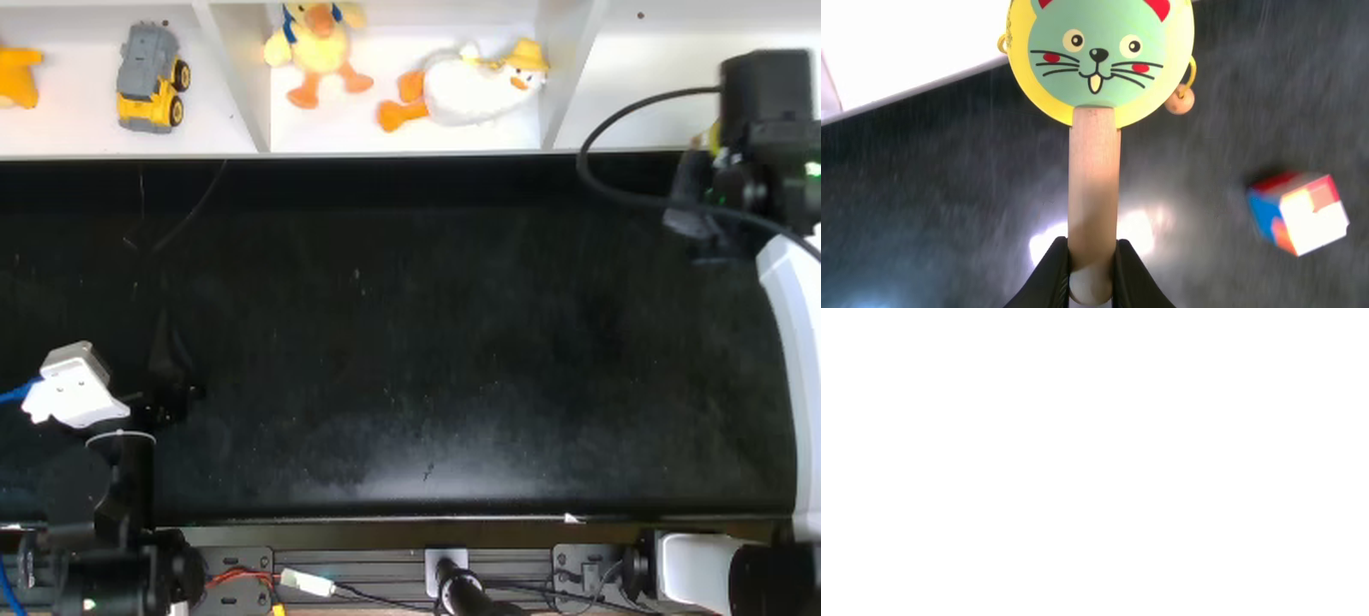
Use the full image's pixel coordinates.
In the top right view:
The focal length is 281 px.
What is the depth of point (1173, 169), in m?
0.288
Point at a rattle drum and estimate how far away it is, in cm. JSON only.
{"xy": [1103, 51], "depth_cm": 7.4}
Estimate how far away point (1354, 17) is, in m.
0.294
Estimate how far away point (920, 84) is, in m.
0.182
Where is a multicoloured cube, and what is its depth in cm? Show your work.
Position in the image: (1300, 215)
Opposite edges: (1284, 173), (1313, 250)
Apparent size = √((1313 - 1284)² + (250 - 173)²) = 82 px
True size ≈ 7.5 cm
Depth = focal length · true size / apparent size = 281 · 7.5 / 82 = 25.7 cm
